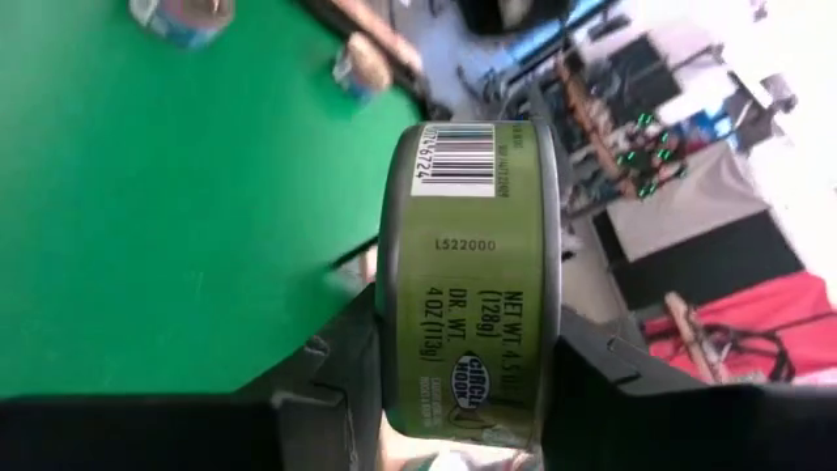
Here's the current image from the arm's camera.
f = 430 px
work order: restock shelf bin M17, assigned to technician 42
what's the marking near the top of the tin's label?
a black and white barcode
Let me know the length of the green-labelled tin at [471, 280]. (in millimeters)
Approximately 69mm
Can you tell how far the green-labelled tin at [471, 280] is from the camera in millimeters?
Approximately 78mm
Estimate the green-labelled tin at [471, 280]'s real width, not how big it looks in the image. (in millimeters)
Approximately 34mm
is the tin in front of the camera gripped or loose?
gripped
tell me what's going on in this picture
a black gripper is holding a tin with a green label up close to the camera. behind it there's a bright green surface with a couple of blurry round items on it, and a cluttered area with cables, dark equipment and a red cloth-like patch off to the right.
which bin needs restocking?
the bin to restock is M17.
